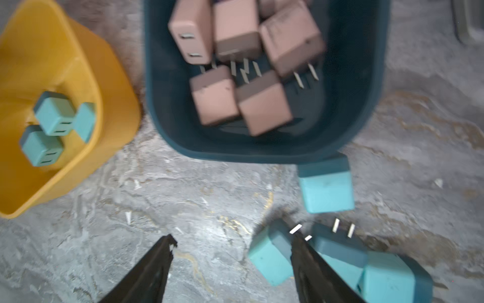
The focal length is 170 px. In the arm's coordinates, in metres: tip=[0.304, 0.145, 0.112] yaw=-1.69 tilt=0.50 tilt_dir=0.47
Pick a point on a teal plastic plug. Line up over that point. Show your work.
Teal plastic plug: pixel (54, 111)
Spot straight below the gripper: (261, 193)
Offset right in the image ≈ -0.279 m
Offset up in the image ≈ 0.091 m
Image right, in the arm's axes = (cos(yaw), sin(yaw)) = (cos(-1.69), sin(-1.69)) = (-0.119, -0.993)
Image up, in the arm's axes = (-sin(yaw), cos(yaw)) = (0.993, -0.119)
Move = offset right · image right + offset up · image up = -0.279 · (-0.119, -0.993) + 0.091 · (0.993, -0.119) = (0.124, 0.266) m
New position = tip + move = (0.304, 0.145) + (0.124, 0.266) = (0.428, 0.411) m
Length of the move = √(0.124² + 0.266²) = 0.293 m
Already lined up (within 0.02 m)? 0.293 ≥ 0.02, so no
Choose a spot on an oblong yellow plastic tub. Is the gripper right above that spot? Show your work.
Oblong yellow plastic tub: pixel (54, 57)
Spot straight below the gripper: (261, 193)
Offset right in the image ≈ -0.281 m
Offset up in the image ≈ 0.161 m
Image right, in the arm's axes = (cos(yaw), sin(yaw)) = (cos(-1.69), sin(-1.69)) = (-0.119, -0.993)
Image up, in the arm's axes = (-sin(yaw), cos(yaw)) = (0.993, -0.119)
Move = offset right · image right + offset up · image up = -0.281 · (-0.119, -0.993) + 0.161 · (0.993, -0.119) = (0.193, 0.260) m
New position = tip + move = (0.304, 0.145) + (0.193, 0.260) = (0.497, 0.405) m
Length of the move = √(0.193² + 0.260²) = 0.324 m
Lined up (within 0.02 m)? 0.324 ≥ 0.02, so no
